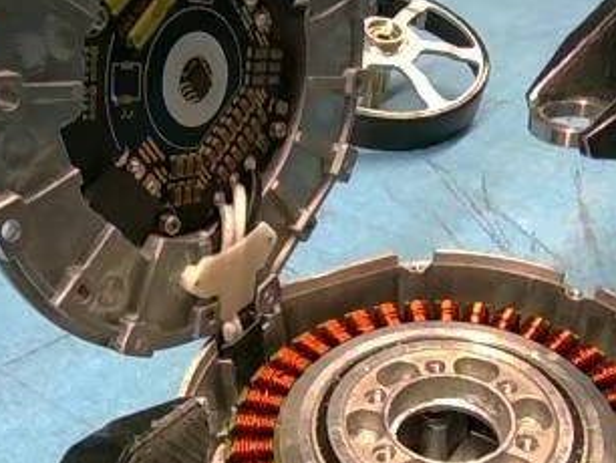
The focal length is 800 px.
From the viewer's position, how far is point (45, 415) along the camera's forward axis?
0.171 meters

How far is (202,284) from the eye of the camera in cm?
13.3

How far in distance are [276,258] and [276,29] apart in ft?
0.137

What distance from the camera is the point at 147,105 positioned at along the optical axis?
12.0cm

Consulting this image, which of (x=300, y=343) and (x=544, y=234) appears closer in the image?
(x=300, y=343)

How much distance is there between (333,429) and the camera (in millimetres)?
127

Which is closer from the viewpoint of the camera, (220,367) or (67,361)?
(220,367)

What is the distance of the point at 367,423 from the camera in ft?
0.431

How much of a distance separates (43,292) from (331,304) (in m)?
0.065

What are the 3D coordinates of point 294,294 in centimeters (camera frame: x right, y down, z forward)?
(-0.2, 1.3, 15.3)

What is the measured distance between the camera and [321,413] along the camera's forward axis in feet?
0.433

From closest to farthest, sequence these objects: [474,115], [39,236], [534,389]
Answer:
[39,236]
[534,389]
[474,115]

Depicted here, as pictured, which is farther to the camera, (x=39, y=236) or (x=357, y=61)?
(x=357, y=61)

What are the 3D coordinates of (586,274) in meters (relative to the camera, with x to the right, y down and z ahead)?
(0.073, 0.011, 0.203)

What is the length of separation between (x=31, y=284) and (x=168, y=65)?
39 mm

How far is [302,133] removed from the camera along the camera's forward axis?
14.8cm

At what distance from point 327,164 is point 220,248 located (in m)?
0.030

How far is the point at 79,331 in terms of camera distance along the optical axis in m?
0.114

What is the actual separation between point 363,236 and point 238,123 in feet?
0.312

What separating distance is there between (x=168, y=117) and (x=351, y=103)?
0.045 meters

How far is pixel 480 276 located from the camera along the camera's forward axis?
0.517ft

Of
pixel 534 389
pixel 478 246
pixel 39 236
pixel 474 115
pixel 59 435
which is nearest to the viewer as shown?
pixel 39 236

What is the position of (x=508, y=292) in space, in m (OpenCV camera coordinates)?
(0.040, 0.012, 0.157)
